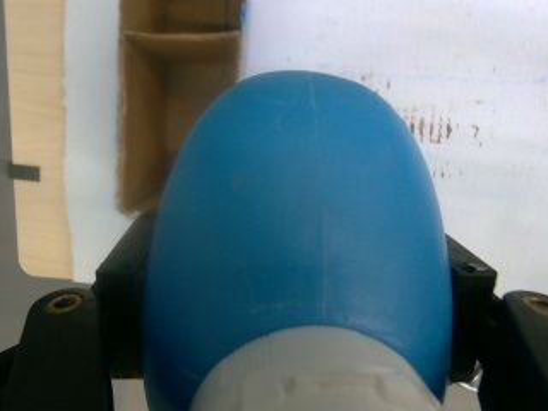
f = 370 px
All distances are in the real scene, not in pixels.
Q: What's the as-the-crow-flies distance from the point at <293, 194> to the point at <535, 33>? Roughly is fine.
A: roughly 0.54 metres
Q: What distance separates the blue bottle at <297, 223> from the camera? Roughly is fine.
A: roughly 0.07 metres
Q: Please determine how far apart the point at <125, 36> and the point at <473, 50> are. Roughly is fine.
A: roughly 0.40 metres
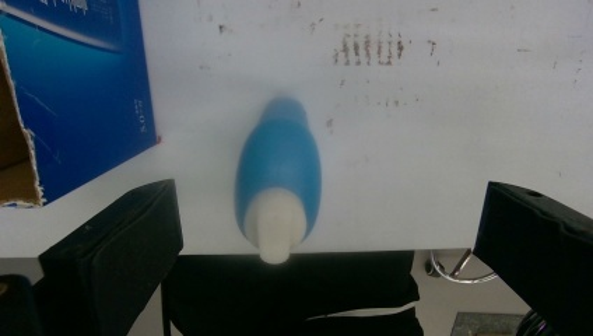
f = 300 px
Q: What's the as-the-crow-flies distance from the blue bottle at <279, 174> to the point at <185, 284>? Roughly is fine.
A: roughly 0.39 metres
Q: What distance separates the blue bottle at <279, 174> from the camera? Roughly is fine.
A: roughly 0.17 metres
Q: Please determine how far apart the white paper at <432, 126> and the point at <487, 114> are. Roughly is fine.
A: roughly 0.06 metres
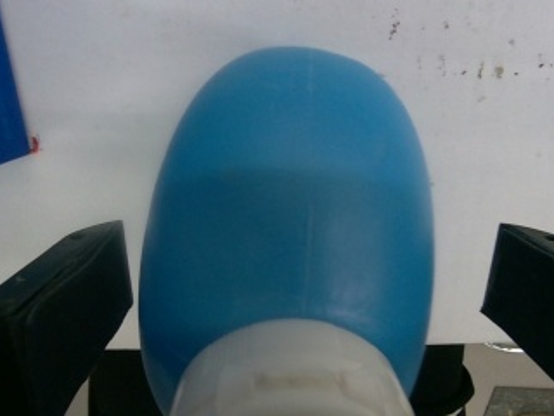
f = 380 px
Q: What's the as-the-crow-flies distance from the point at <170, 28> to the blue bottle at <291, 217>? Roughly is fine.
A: roughly 0.16 metres
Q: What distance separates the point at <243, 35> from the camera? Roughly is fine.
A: roughly 0.19 metres
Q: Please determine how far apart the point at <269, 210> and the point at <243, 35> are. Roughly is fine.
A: roughly 0.15 metres
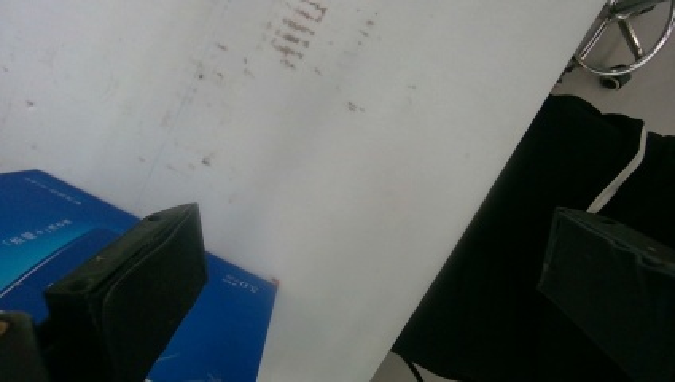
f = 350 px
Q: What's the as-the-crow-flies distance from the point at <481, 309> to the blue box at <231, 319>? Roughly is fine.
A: roughly 0.32 metres
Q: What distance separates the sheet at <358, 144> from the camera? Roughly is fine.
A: roughly 0.33 metres
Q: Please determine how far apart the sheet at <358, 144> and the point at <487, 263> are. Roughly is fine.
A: roughly 0.24 metres
